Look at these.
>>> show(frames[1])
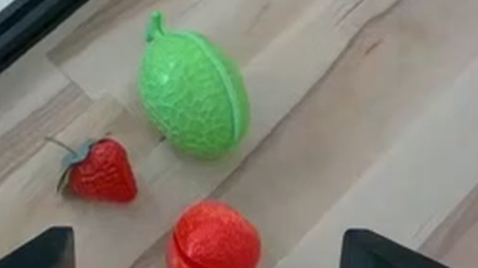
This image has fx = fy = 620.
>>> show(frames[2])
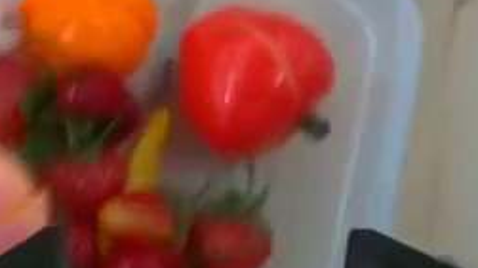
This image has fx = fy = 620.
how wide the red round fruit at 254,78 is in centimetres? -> 5.6
